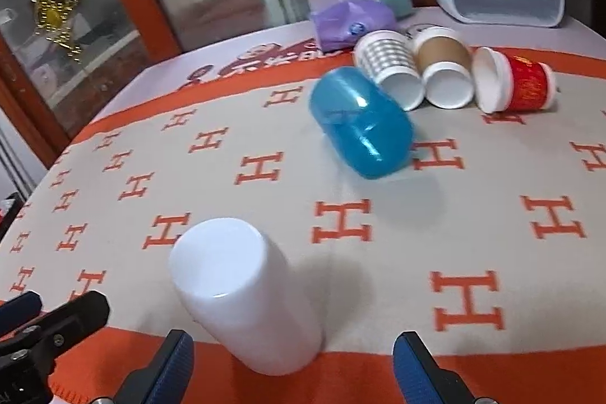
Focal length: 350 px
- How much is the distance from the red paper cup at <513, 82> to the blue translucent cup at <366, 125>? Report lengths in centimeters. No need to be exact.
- ~17 centimeters
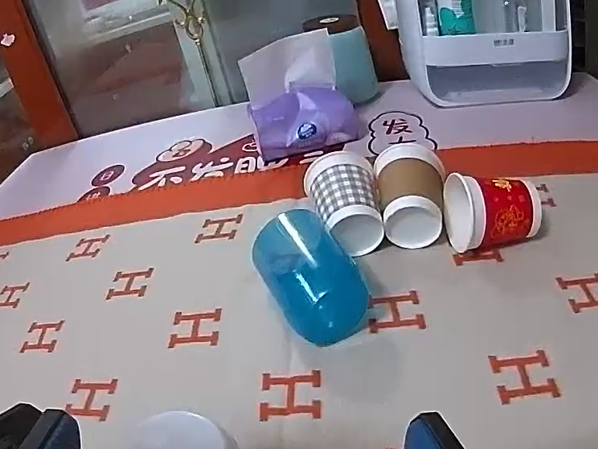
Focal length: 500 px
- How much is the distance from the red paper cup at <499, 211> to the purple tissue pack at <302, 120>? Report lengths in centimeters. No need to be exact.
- ~32 centimeters
